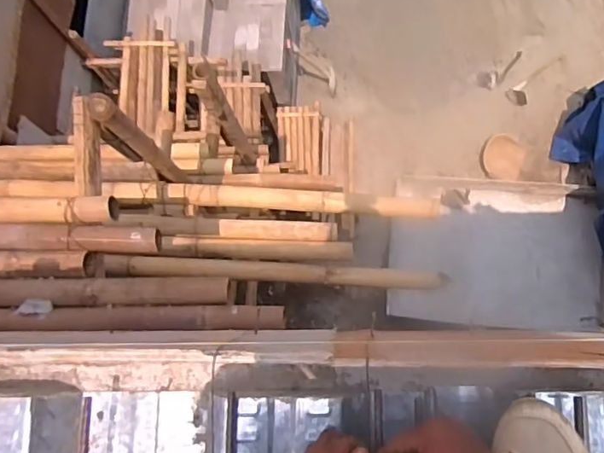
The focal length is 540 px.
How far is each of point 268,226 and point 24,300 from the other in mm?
787

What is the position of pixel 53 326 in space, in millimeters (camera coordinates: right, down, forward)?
(-541, 223, 1222)

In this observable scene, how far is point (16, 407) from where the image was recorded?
1.952 feet

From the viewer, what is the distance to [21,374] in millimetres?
658

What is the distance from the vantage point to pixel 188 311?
3.916 feet

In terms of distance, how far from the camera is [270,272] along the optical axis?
1786mm

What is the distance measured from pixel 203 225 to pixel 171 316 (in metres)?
0.709

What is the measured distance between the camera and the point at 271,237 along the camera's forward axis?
180.9 cm

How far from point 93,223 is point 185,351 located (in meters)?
0.865

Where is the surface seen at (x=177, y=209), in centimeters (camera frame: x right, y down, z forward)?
(-41.4, -5.4, 187.0)

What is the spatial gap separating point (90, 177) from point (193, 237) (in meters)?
0.549

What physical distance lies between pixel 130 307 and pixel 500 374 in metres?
0.861

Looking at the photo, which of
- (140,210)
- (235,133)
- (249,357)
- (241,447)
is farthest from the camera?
(235,133)

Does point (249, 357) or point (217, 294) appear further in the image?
point (217, 294)

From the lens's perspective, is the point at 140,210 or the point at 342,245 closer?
the point at 342,245

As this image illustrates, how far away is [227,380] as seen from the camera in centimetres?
62.9

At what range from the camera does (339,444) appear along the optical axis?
0.507 m

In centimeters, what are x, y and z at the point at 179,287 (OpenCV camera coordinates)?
(-26.9, 13.9, 122.6)

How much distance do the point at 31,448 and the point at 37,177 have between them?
154.5 centimetres

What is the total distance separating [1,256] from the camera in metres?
1.299

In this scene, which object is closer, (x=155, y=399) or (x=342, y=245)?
(x=155, y=399)

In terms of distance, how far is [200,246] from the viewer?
1.858 meters

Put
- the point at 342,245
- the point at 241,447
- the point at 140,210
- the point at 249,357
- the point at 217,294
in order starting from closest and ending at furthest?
1. the point at 249,357
2. the point at 241,447
3. the point at 217,294
4. the point at 342,245
5. the point at 140,210
